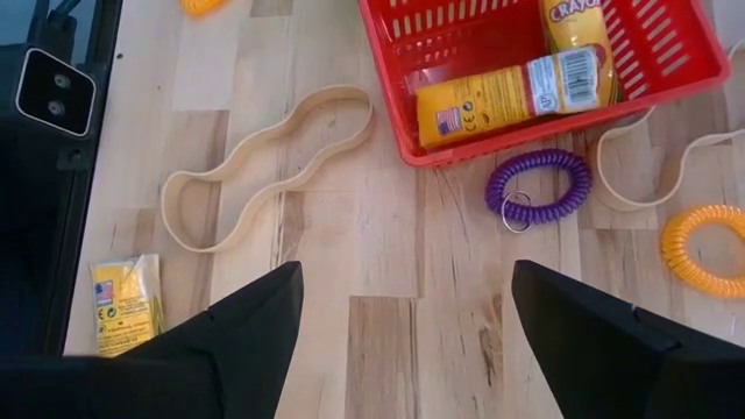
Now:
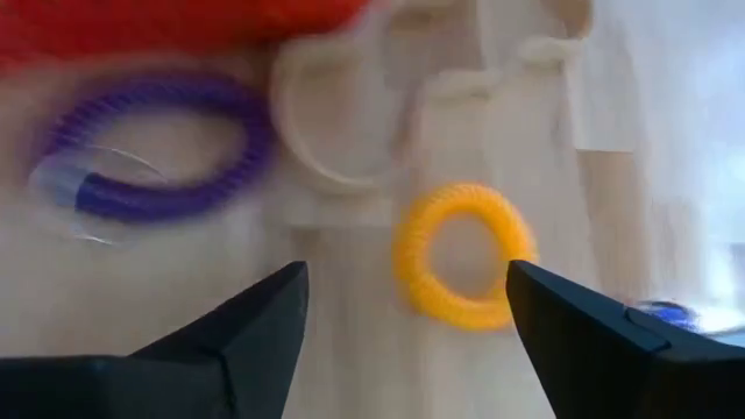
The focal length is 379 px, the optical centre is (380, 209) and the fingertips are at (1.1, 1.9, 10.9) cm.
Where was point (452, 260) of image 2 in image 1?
[705, 252]
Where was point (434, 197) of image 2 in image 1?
[692, 212]
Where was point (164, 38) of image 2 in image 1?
[534, 137]
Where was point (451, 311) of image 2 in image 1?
[705, 282]
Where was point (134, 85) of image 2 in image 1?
[518, 160]
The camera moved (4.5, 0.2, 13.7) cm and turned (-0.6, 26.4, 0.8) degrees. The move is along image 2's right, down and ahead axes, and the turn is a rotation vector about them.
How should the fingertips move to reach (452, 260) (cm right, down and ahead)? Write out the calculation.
Match in image 1: (705, 252)
Lens distortion: small, but the shift is too small to rely on once the turn is undone
Depth ≈ 13.2 cm
Right of the camera = (x − centre x) × depth / focal length = (452 − 380) × 13.2 / 379 = 2.5 cm
Down from the camera = (y − centre y) × depth / focal length = (260 − 209) × 13.2 / 379 = 1.8 cm
From the fingertips = (right, down, depth) − fingertips = (2.5, 1.8, 13.2) − (1.1, 1.9, 10.9) = (1.4, -0.1, 2.3) cm
Between the fingers? no
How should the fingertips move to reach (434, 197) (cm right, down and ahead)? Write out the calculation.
Match in image 1: (692, 212)
Lens distortion: small, but the shift is too small to rely on once the turn is undone
Depth ≈ 13.1 cm
Right of the camera = (x − centre x) × depth / focal length = (434 − 380) × 13.1 / 379 = 1.9 cm
Down from the camera = (y − centre y) × depth / focal length = (197 − 209) × 13.1 / 379 = -0.4 cm
From the fingertips = (right, down, depth) − fingertips = (1.9, -0.4, 13.1) − (1.1, 1.9, 10.9) = (0.8, -2.3, 2.2) cm
Between the fingers? no
